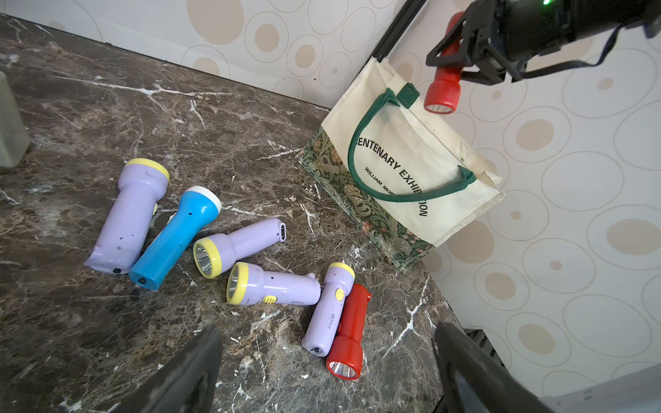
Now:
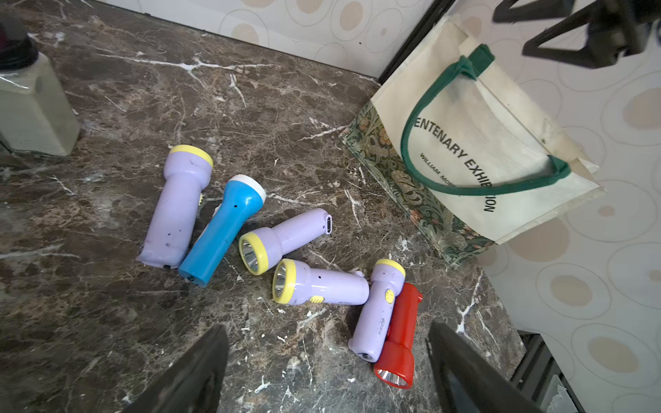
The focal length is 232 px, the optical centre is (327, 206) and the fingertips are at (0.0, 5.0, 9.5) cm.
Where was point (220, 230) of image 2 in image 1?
[174, 235]
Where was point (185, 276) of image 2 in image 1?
[136, 279]
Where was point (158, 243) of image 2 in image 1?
[108, 247]
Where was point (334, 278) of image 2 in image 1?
[286, 279]
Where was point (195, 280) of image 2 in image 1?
[146, 283]
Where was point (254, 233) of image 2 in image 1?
[208, 238]
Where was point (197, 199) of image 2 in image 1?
[151, 208]
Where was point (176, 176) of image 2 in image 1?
[131, 186]
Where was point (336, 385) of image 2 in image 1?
[289, 382]
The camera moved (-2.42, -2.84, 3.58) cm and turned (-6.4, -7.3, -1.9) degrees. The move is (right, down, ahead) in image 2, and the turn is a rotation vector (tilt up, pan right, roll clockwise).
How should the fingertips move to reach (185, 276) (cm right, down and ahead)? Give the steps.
In image 1: (136, 279)
Lens distortion: small
Corrected for the turn = (136, 279) rotated by (6.4, 7.3, 1.9) degrees = (183, 241)
Shift in y = 241 − 276 = -35 px
Pixels from centre = 241 − 206 = 35 px
Depth = (focal length × move down − pixels from centre × move ahead) ÷ shift = (232 × (-2.84) − 35 × 3.58) ÷ (-35) = (-658.88 − 125.3) ÷ (-35) = -784.18 ÷ (-35) = 22.4 cm
Right of the camera ≈ -13.7 cm
Down from the camera ≈ 6.4 cm
From the fingertips = (right, down, depth) − fingertips = (-13.7, 6.4, 22.4) − (0.0, 5.0, 9.5) = (-13.7, 1.4, 12.9) cm
Between the fingers? no
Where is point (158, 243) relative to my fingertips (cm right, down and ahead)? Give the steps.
In image 1: (108, 247)
Lens distortion: small
Corrected for the turn = (108, 247) rotated by (6.4, 7.3, 1.9) degrees = (159, 212)
Shift in y = 212 − 243 = -31 px
Pixels from centre = 212 − 206 = 6 px
Depth = (focal length × move down − pixels from centre × move ahead) ÷ shift = (232 × (-2.84) − 6 × 3.58) ÷ (-31) = (-658.88 − 21.48) ÷ (-31) = -680.36 ÷ (-31) = 21.9 cm
Right of the camera ≈ -16.0 cm
Down from the camera ≈ 3.3 cm
From the fingertips = (right, down, depth) − fingertips = (-16.0, 3.3, 21.9) − (0.0, 5.0, 9.5) = (-16.0, -1.7, 12.4) cm
Between the fingers? no
